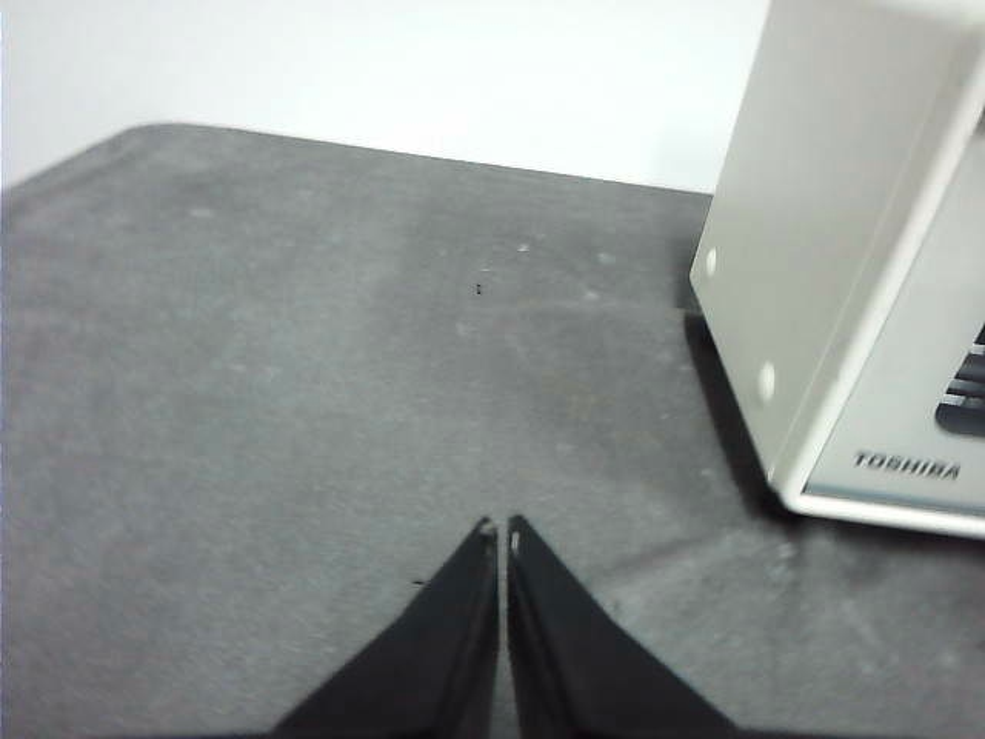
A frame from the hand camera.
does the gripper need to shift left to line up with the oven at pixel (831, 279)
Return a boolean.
False
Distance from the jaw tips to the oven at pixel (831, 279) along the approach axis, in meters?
It's 0.146m.
